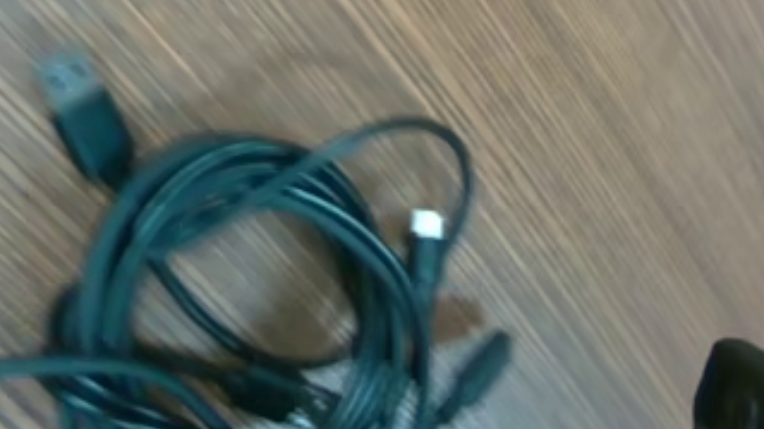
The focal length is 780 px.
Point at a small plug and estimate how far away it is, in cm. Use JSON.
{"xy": [85, 113], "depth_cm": 18.2}
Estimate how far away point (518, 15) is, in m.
0.249
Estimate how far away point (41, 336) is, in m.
0.183
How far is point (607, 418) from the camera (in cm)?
26.9
